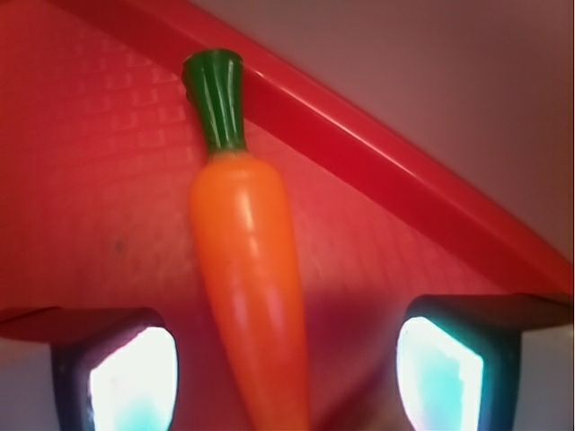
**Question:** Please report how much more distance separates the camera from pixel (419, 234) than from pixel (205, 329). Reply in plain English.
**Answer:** The extra depth of pixel (419, 234) over pixel (205, 329) is 0.8 inches.

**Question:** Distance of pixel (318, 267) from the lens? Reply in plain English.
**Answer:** The image puts pixel (318, 267) at a depth of 4.3 inches.

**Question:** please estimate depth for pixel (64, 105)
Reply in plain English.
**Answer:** The z-distance from the camera to pixel (64, 105) is 4.0 inches.

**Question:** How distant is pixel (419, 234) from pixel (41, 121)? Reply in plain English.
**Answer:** In the real scene, pixel (41, 121) and pixel (419, 234) are separated by 5.9 inches, point to point.

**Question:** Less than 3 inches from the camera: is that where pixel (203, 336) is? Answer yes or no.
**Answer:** No

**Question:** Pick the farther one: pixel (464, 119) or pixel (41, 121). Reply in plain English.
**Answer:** In terms of distance to the camera, between pixel (464, 119) and pixel (41, 121) the larger belongs to pixel (464, 119).

